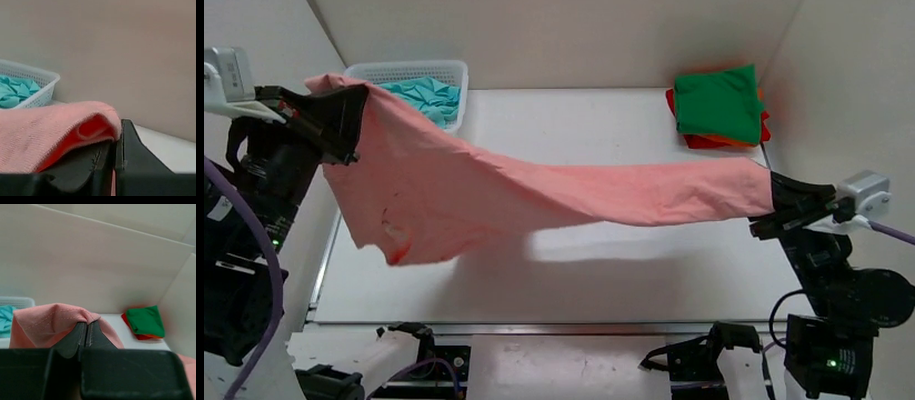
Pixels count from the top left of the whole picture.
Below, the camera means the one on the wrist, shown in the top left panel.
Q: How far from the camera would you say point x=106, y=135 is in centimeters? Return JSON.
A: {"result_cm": 11.7}
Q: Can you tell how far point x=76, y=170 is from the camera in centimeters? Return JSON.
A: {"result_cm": 8.3}
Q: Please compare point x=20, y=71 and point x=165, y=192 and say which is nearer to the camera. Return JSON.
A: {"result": "point x=165, y=192"}
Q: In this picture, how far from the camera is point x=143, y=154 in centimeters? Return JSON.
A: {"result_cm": 9.4}
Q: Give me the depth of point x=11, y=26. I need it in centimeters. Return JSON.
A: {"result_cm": 102.0}
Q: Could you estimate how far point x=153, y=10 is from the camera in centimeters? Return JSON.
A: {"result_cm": 75.5}
